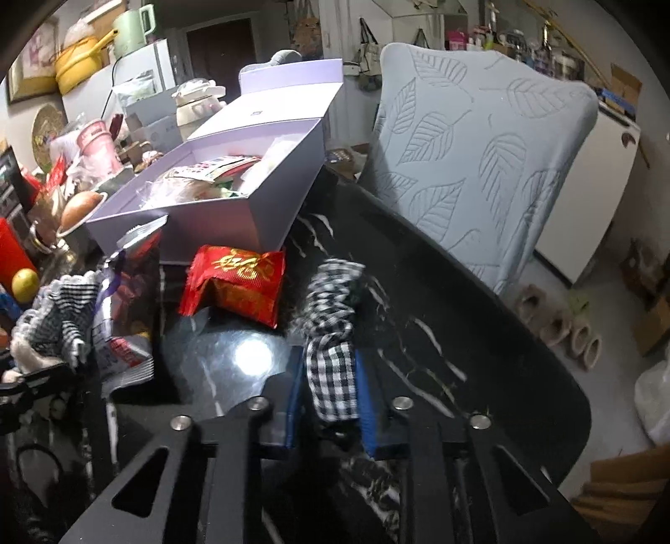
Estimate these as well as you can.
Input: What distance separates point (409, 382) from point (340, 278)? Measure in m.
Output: 0.066
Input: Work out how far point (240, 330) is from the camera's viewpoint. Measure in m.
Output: 0.148
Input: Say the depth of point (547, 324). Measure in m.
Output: 0.852
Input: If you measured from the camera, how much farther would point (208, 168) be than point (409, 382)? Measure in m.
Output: 0.128
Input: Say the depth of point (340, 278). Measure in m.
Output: 0.136
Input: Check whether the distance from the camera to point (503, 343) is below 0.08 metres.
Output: no
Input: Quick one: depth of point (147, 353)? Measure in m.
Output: 0.112
